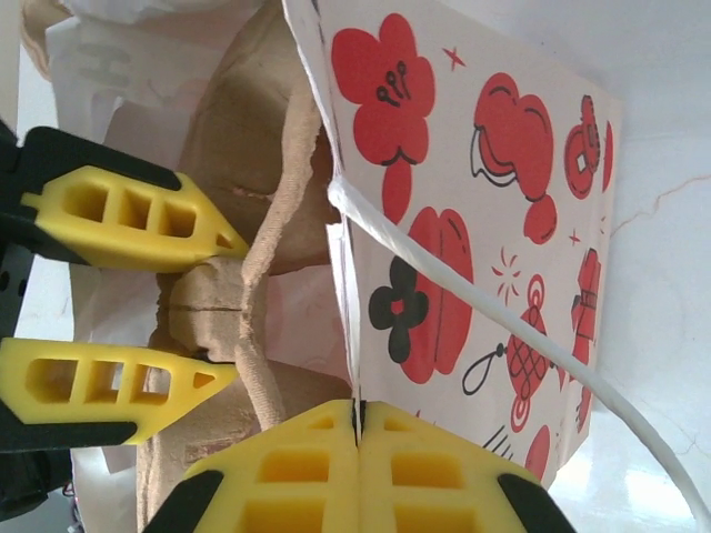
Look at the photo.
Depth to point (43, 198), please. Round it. Depth: 11 cm.
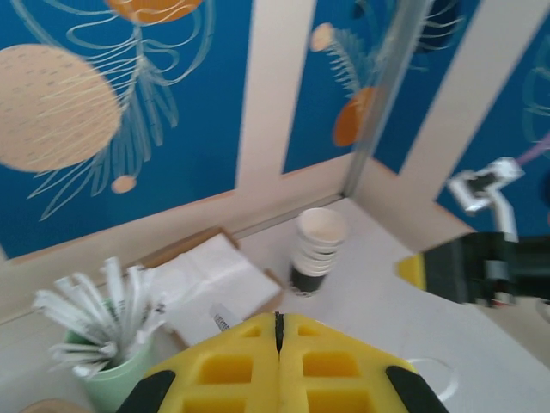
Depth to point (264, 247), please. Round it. Depth: 80 cm.
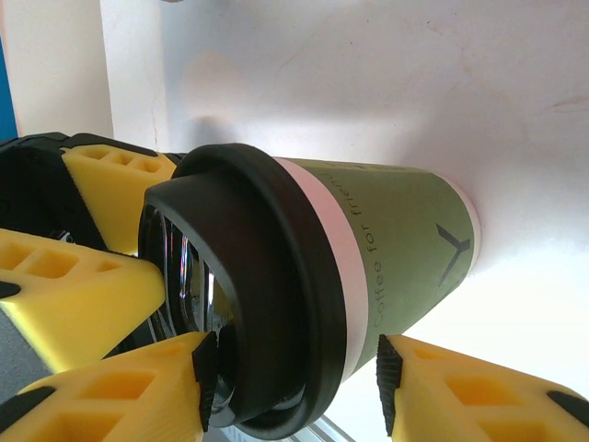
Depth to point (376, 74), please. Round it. Depth: 19 cm.
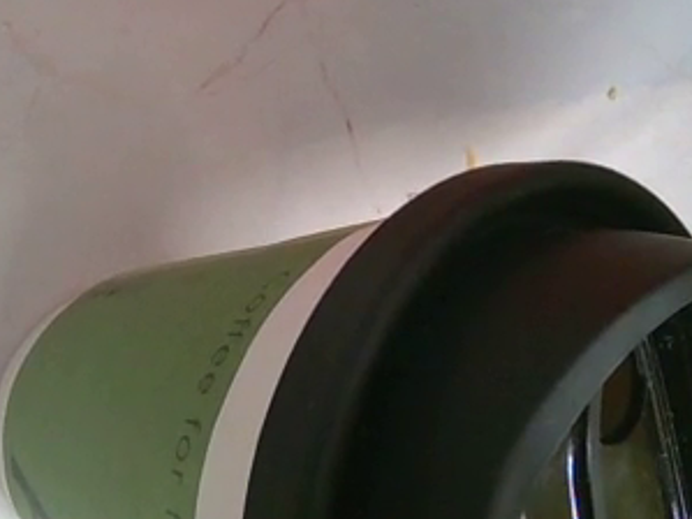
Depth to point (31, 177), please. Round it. Depth: 18 cm.
